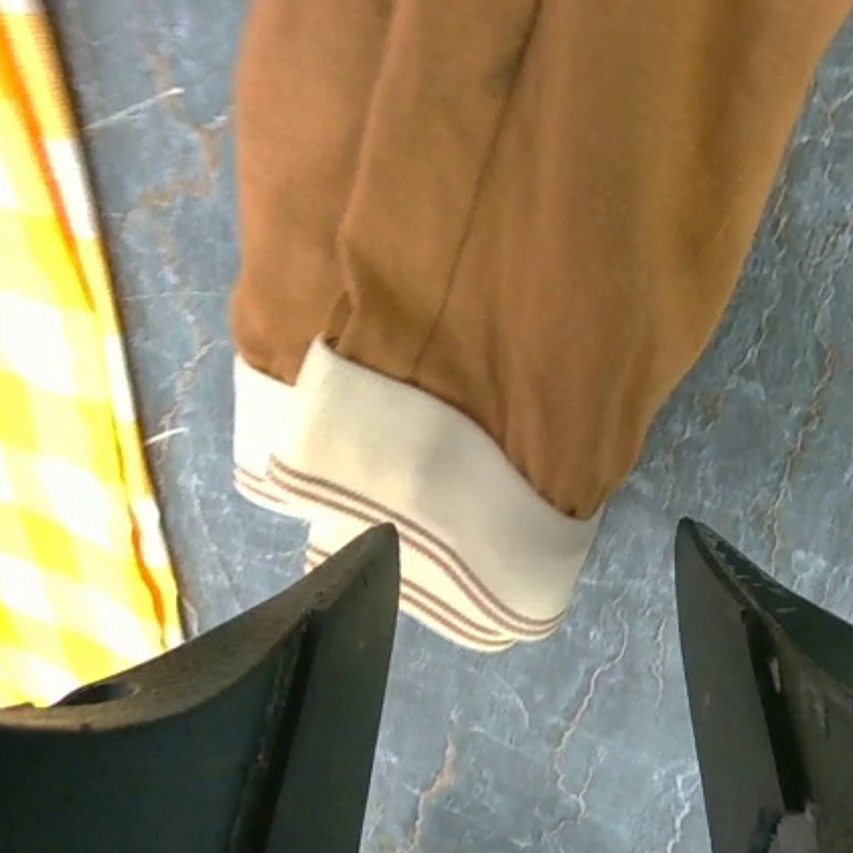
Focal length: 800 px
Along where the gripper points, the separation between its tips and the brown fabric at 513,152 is four centimetres.
